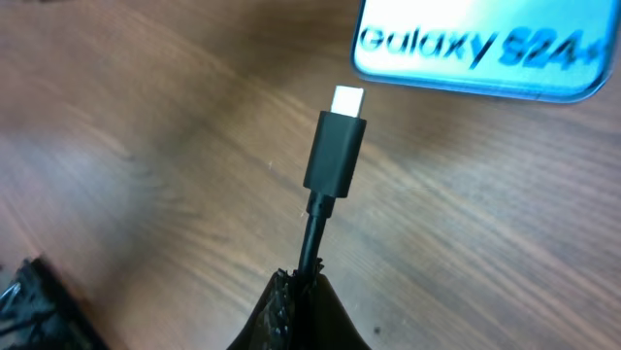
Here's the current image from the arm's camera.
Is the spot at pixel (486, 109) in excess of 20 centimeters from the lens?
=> yes
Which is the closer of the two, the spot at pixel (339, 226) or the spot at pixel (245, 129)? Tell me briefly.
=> Going with the spot at pixel (339, 226).
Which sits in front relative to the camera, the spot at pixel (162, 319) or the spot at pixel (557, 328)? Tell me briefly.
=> The spot at pixel (557, 328) is in front.
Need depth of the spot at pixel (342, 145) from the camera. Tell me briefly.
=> Somewhere near 8.7 centimeters.
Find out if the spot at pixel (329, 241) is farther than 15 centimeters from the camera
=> yes
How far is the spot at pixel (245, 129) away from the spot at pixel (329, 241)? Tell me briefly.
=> My estimate is 15.4 centimeters.
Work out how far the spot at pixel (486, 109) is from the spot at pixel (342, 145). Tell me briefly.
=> Around 24.0 centimeters, point to point.
